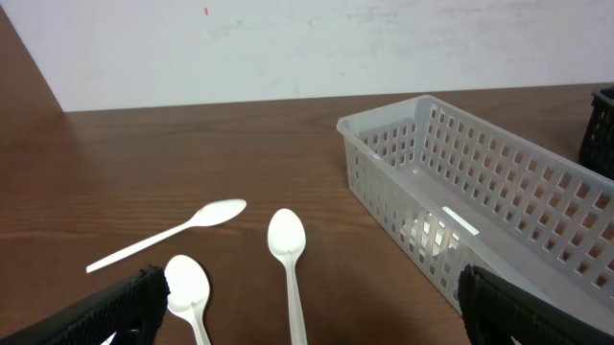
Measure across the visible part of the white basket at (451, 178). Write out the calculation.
Physical size ≈ 15.3 cm
Edge pixels: (444, 295), (518, 137)
Size in pixels = √((518 - 444)² + (295 - 137)²) = 174 px
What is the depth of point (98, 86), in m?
0.606
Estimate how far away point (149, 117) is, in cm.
59.3
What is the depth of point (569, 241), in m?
0.259
